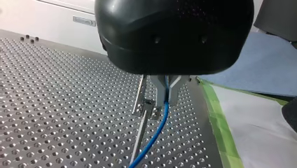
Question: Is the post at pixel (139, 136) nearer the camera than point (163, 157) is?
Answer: Yes.

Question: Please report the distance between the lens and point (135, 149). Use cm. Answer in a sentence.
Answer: Looking through the camera, point (135, 149) is about 28.0 cm away.

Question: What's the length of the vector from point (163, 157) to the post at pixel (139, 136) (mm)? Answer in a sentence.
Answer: The 3D distance between point (163, 157) and the post at pixel (139, 136) comes to 101 mm.

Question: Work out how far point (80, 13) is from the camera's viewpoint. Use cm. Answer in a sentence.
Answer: Point (80, 13) is at a depth of 107.4 cm.

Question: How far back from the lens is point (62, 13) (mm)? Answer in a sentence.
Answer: Point (62, 13) appears at a camera distance of 1075 mm.

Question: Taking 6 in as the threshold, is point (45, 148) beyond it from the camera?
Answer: Yes.

